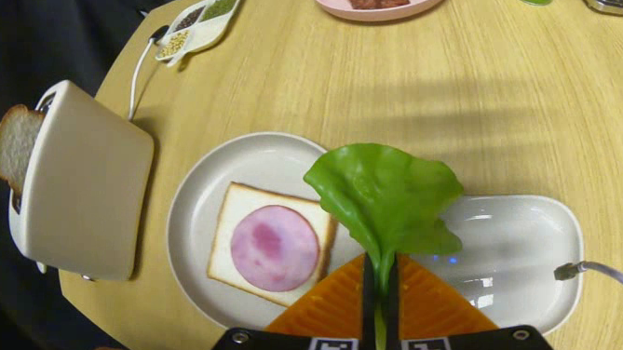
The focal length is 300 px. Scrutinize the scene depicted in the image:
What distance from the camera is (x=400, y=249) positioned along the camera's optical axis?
14.0 cm

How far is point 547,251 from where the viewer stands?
0.182 metres

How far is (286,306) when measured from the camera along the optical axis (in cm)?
23.9

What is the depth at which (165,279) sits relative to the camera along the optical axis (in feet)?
1.038

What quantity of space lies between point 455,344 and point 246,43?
0.450 meters

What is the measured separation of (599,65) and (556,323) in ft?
1.029

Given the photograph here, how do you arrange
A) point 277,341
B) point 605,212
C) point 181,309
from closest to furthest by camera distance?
point 277,341 → point 605,212 → point 181,309

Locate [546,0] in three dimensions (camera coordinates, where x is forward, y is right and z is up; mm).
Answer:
(236, 285, 250)

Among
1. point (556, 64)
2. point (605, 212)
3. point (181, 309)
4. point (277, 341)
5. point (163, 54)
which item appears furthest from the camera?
point (163, 54)

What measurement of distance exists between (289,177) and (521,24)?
0.333 metres

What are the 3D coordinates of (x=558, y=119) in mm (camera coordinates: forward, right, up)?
(216, 231, 54)

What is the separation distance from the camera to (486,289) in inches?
7.69

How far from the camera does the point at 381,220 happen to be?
148 mm

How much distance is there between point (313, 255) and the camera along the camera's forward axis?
23.9cm

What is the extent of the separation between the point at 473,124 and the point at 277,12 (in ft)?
1.145

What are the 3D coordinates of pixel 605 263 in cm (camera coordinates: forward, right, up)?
(15.9, 23.8, -10.4)

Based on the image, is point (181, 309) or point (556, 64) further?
point (181, 309)

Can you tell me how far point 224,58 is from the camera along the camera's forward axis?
0.404m

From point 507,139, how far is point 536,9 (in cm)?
22.5

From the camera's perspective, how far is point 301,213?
9.97 inches

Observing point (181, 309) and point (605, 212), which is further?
point (181, 309)

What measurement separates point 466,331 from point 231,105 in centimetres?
35.6

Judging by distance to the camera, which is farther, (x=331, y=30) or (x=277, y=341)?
(x=331, y=30)
